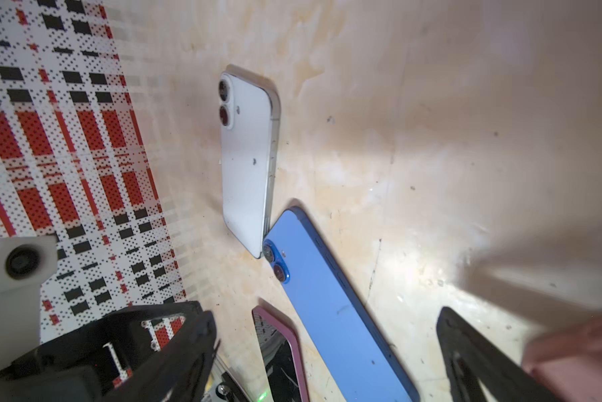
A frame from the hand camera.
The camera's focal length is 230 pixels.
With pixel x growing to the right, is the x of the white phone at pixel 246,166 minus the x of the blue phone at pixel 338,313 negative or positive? negative
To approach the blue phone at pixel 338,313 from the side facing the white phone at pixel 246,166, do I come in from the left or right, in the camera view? left
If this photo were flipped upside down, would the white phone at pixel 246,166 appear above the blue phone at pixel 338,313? no
